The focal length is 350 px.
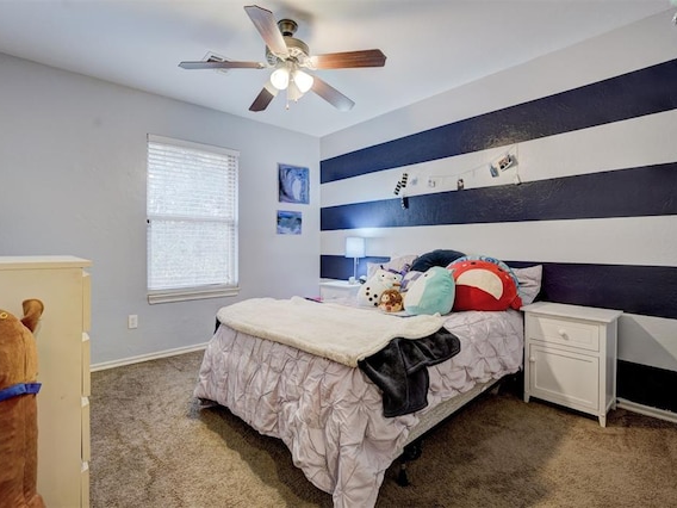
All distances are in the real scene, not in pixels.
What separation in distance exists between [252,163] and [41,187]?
1939mm

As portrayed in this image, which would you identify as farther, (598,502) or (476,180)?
(476,180)

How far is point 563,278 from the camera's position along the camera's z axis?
8.75ft

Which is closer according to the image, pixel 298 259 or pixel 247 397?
pixel 247 397

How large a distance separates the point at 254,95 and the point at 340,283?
7.15 feet

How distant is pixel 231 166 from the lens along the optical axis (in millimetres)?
3925

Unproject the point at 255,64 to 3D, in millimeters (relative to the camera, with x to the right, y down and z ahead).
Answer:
(-527, -1202, 2247)

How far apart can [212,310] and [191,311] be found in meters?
0.23

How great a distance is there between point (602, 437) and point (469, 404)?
0.72m

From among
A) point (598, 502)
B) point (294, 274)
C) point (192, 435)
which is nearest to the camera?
point (598, 502)

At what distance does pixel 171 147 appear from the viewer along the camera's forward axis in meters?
3.49

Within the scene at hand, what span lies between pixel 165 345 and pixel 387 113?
3.36m

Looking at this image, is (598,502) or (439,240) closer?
(598,502)

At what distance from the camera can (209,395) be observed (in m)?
2.22

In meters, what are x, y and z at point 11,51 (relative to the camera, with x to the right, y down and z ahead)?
(-2.48, -1.53, 2.67)

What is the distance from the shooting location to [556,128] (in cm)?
269

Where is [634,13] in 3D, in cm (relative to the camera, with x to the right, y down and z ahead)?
(188, -153, 226)

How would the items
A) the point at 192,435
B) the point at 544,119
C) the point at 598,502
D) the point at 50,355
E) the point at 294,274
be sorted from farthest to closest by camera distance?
1. the point at 294,274
2. the point at 544,119
3. the point at 192,435
4. the point at 598,502
5. the point at 50,355

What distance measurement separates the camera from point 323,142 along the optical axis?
4764mm

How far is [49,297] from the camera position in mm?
1133

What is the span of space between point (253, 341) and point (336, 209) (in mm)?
2842

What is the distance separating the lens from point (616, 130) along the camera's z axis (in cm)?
242

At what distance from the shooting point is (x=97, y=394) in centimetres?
258
